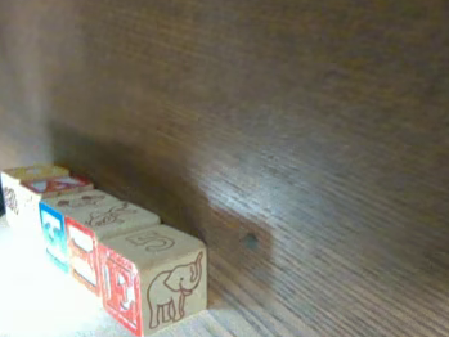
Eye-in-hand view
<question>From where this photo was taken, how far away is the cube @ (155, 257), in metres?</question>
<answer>0.149 meters.</answer>
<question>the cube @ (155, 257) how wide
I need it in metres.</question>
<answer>0.043 meters.</answer>
